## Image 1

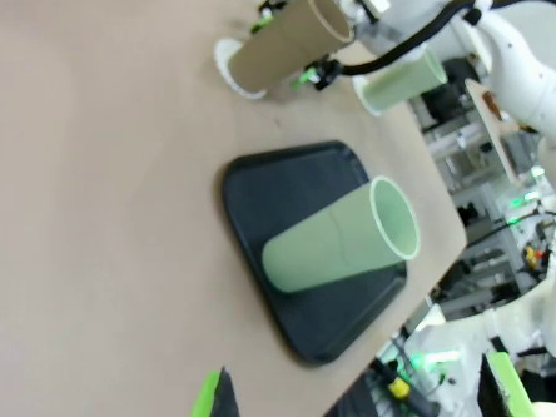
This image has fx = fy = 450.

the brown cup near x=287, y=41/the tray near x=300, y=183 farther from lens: the tray
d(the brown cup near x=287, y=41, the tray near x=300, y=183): 8 in
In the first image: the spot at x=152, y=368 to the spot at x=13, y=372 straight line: 5 in
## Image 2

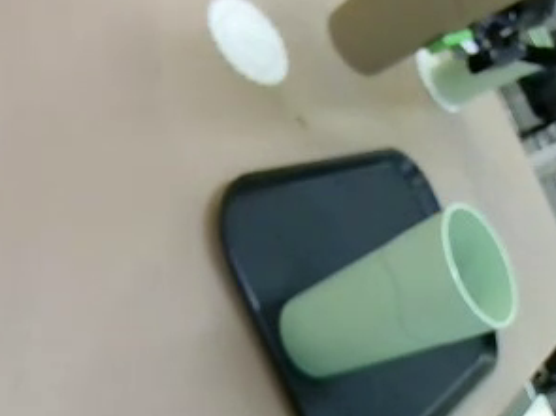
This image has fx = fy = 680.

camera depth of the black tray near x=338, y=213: 24 in
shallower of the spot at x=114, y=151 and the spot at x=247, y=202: the spot at x=114, y=151
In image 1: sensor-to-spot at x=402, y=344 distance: 37 in
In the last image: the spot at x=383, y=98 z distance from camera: 31 in
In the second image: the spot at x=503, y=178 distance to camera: 38 in
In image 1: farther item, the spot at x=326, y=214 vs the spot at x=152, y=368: the spot at x=326, y=214
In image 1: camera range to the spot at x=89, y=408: 12 in
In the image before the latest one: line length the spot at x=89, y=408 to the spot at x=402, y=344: 30 in
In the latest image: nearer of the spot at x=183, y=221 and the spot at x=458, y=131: the spot at x=183, y=221
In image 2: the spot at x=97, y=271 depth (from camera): 16 in
